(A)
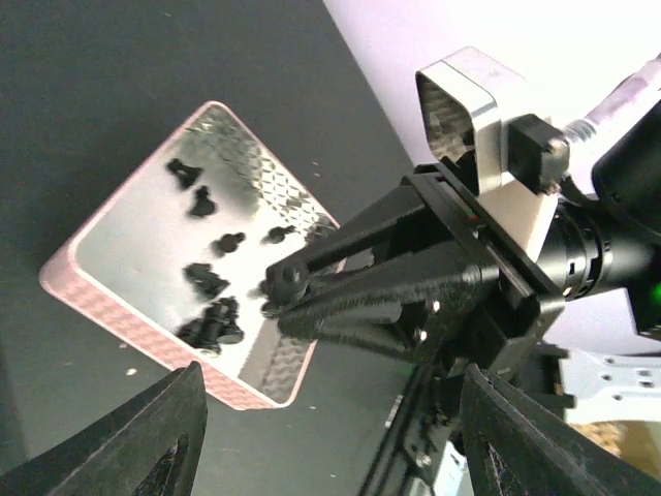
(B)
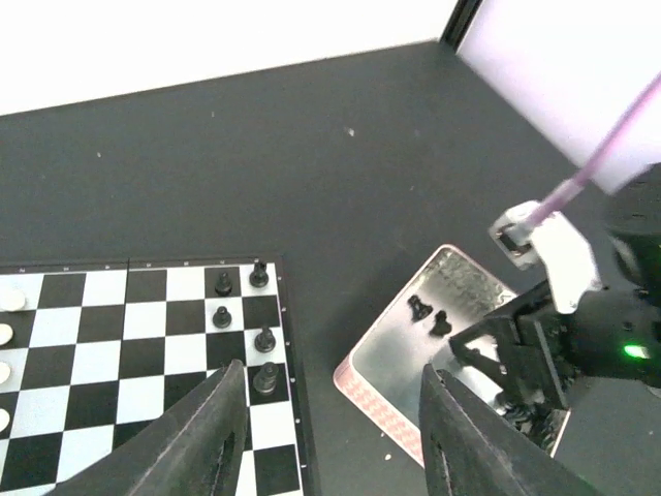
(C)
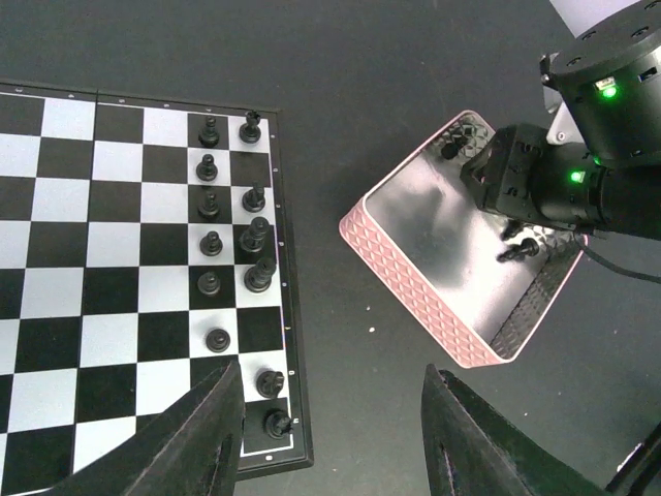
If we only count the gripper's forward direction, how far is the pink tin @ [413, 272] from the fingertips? 200 mm
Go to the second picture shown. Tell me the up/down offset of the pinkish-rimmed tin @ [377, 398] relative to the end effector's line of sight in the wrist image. down: 164 mm
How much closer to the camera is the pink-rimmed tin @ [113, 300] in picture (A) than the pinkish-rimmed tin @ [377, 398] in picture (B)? 94 mm
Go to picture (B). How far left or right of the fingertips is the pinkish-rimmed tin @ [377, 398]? right: 32 mm
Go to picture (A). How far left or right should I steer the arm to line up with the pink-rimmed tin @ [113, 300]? left: 119 mm
